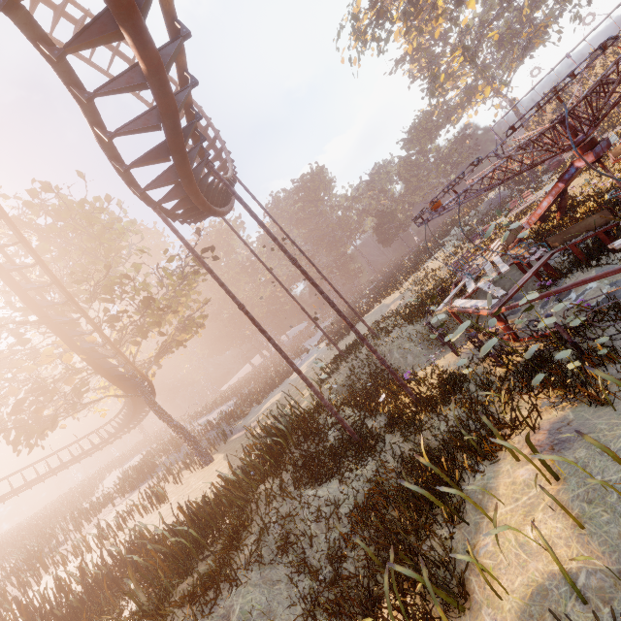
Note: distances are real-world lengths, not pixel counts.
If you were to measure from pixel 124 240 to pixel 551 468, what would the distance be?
26.9m

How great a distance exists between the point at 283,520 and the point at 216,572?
174cm

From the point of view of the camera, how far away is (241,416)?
28250 millimetres

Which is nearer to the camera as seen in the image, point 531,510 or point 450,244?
point 531,510

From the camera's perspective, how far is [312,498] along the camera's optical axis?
7.68 m

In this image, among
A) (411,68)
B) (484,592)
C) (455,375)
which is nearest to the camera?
(484,592)

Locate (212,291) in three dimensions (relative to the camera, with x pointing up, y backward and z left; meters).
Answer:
(3.68, -60.31, 19.13)

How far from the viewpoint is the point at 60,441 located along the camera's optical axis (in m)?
69.8

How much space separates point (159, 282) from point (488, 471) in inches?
792

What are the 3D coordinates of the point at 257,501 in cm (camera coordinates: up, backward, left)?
(-509, -828, 141)

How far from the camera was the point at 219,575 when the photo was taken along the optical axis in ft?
21.6

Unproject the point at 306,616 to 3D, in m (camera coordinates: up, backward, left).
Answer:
(-5.36, -5.44, 0.08)

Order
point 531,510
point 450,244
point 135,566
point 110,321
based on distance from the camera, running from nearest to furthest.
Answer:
point 531,510, point 135,566, point 110,321, point 450,244

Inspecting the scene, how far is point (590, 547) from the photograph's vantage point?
3.57m

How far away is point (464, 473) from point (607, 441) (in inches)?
89.9

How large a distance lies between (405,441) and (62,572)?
18674 mm

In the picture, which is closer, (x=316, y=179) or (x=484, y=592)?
(x=484, y=592)

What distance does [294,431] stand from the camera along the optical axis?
36.1 ft

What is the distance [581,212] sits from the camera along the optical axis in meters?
10.5

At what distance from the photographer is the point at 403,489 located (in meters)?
6.69

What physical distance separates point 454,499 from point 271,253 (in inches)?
2800

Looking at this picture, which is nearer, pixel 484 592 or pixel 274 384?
pixel 484 592

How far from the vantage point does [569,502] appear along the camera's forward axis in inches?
159
